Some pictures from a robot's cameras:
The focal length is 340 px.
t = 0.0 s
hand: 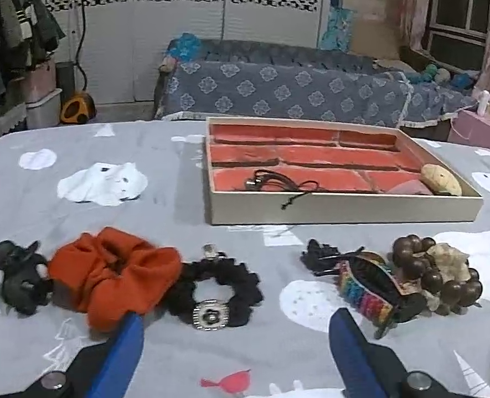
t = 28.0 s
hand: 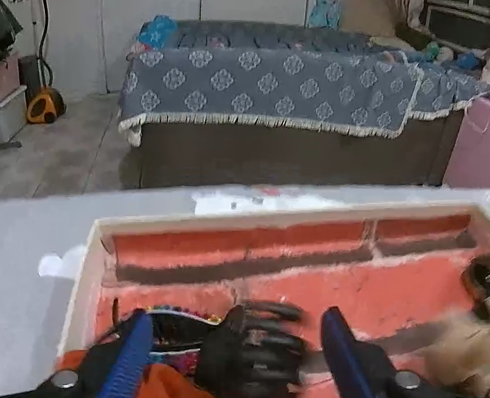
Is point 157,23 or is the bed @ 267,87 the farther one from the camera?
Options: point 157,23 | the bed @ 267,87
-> point 157,23
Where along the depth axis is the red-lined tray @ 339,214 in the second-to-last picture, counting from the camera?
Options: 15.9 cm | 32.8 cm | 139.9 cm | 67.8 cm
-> 32.8 cm
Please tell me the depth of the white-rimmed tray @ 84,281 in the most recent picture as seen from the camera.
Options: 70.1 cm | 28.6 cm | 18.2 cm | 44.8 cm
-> 18.2 cm
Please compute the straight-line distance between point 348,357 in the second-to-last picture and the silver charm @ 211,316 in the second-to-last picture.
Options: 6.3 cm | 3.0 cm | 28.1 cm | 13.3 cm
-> 13.3 cm
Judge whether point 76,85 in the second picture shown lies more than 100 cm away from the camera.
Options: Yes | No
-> Yes
